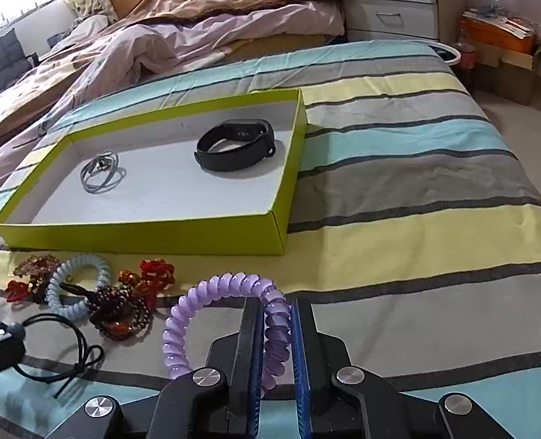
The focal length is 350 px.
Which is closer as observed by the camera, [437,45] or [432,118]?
[432,118]

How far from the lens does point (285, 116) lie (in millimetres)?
292

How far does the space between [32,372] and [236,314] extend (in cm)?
14.7

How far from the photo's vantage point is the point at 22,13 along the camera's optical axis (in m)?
1.946

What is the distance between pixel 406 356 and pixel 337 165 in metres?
0.144

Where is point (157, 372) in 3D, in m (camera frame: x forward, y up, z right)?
(0.161, -0.079, -0.059)

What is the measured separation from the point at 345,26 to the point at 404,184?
4.130ft

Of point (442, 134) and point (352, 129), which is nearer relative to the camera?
point (442, 134)

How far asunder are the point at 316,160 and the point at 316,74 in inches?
6.54

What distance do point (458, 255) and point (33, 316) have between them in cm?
28.1

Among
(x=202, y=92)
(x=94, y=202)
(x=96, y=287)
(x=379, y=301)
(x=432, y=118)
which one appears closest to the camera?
(x=379, y=301)

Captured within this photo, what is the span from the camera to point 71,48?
1.746 m

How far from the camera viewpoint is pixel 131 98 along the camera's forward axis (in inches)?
18.02

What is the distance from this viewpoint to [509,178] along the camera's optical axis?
0.642ft

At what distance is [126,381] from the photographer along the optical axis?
0.160 meters

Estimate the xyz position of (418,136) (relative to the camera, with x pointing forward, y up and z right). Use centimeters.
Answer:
(24.8, 6.5, 11.5)

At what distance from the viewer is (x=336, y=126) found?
282 mm

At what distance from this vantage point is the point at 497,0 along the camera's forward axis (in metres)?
0.988

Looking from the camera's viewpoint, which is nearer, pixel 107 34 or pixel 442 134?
pixel 442 134

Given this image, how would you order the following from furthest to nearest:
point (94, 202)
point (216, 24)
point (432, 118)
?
1. point (216, 24)
2. point (94, 202)
3. point (432, 118)

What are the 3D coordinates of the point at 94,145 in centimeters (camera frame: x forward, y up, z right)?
(35.4, 8.4, -20.0)

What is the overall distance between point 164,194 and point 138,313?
10.9 cm

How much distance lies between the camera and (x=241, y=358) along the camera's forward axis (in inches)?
3.37
